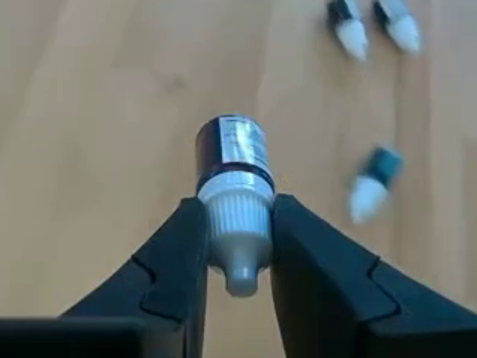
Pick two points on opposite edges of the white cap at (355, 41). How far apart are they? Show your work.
Physical span ≈ 2.9 cm
Edges: (345, 21), (364, 58)
Span in pixels = sqrt((364 - 345)^2 + (58 - 21)^2) = 42 px
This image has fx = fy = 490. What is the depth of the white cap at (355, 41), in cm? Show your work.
Distance = focal length * physical span / span in pixels = 490 * 2.9 / 42 = 33.8 cm
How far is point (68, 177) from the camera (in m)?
0.28
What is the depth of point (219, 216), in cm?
9.8
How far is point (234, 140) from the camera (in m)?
0.12
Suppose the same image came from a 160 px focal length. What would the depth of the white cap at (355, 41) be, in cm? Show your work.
Distance = focal length * physical span / span in pixels = 160 * 2.9 / 42 = 11.0 cm
